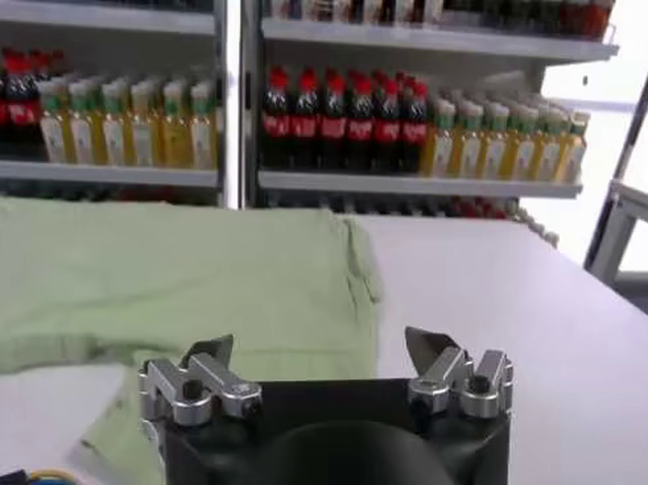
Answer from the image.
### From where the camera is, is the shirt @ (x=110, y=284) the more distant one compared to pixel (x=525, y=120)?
No.

